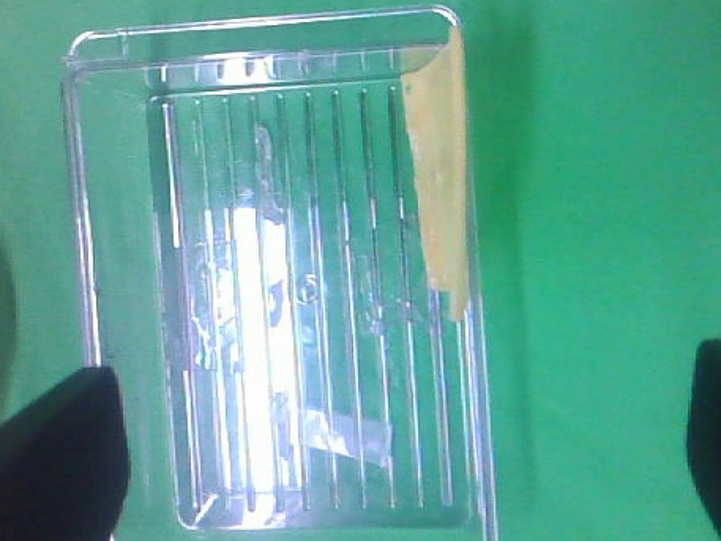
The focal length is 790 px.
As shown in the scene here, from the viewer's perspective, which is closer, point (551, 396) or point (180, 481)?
point (551, 396)

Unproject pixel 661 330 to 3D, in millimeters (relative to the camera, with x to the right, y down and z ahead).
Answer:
(112, 22, 294)

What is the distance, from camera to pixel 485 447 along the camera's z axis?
1.014 ft

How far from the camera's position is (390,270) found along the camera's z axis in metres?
0.30

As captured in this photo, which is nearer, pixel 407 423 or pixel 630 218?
pixel 630 218

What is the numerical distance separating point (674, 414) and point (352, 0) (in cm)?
19.7

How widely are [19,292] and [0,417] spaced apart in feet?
0.17

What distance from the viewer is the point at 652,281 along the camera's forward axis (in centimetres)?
29.2

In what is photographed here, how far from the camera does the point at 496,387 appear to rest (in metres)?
0.31

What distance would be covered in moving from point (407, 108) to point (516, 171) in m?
0.05

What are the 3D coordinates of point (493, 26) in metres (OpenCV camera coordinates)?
(0.049, -0.091, 0.286)

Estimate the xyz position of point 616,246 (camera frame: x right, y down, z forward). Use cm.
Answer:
(9.5, -0.9, 29.2)

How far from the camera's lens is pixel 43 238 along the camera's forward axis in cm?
32.3

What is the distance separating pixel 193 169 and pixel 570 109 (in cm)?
14.7

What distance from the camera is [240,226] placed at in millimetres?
310

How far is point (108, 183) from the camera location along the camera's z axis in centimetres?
31.5

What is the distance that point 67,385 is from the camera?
0.370 ft

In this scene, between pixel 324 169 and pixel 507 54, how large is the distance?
0.269 feet

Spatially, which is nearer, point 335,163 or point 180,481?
point 335,163

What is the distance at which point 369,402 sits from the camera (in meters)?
0.31

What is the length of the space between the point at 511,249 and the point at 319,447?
0.11 m
